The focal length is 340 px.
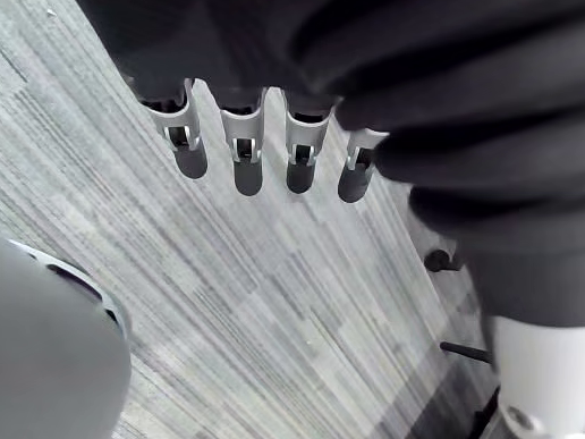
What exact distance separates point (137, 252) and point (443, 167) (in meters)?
0.62

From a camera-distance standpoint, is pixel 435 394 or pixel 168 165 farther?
pixel 435 394

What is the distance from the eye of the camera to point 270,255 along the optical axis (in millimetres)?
750

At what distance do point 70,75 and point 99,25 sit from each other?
59.4 cm

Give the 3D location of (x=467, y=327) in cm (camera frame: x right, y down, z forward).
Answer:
(62.0, 38.1, 116.2)

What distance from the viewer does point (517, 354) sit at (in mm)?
78

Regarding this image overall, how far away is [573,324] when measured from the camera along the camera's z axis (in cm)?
6.7

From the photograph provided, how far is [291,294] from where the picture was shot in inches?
30.73

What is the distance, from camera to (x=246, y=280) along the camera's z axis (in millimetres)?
722

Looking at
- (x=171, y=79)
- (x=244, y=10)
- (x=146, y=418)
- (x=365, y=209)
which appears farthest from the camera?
(x=365, y=209)

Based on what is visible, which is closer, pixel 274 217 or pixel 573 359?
pixel 573 359

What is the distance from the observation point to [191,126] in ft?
0.47

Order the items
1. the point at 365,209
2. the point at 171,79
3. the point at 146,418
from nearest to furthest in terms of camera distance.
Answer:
the point at 171,79 → the point at 146,418 → the point at 365,209

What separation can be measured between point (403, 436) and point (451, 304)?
1.455ft

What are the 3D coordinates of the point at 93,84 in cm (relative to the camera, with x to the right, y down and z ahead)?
(-31.0, -20.9, 58.2)

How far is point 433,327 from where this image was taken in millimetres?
1060

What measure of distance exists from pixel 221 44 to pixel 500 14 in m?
0.05

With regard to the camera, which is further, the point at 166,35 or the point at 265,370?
the point at 265,370

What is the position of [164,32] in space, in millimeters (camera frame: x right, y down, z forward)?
(-26, -38, 77)

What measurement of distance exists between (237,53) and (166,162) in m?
0.60

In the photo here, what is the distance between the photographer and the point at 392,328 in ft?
3.15

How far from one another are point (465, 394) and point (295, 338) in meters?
0.81

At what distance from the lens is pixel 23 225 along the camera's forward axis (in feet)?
1.75
